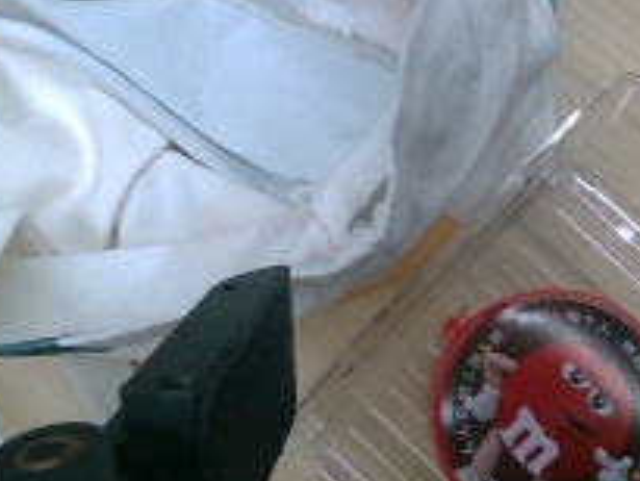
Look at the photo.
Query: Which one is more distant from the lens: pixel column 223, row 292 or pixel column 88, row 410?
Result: Pixel column 88, row 410 is the farther one.
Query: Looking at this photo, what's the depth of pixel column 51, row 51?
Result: Estimated at 269 mm.
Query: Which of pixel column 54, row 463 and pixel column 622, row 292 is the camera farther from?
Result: Pixel column 622, row 292 is deeper.
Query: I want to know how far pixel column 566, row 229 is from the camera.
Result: Maybe 247 mm.
